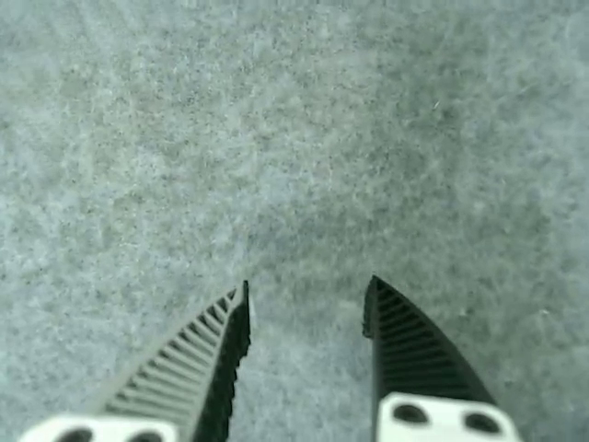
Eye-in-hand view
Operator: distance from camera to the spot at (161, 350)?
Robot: approximately 9.4cm
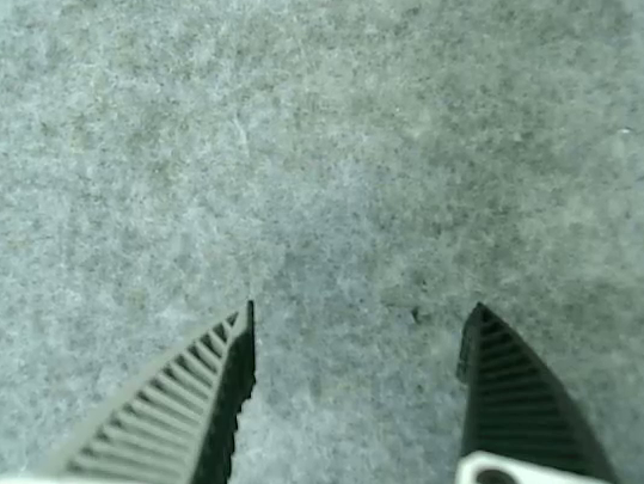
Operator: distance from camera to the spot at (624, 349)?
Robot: approximately 14.4cm
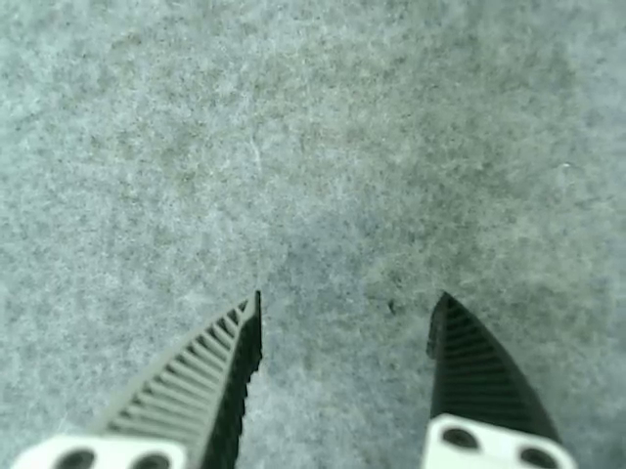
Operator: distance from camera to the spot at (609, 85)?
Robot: approximately 15.0cm
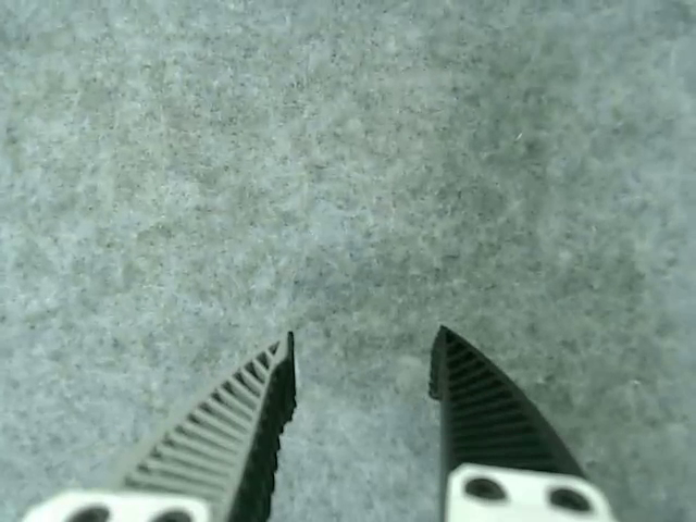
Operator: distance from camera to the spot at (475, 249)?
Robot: approximately 15.6cm
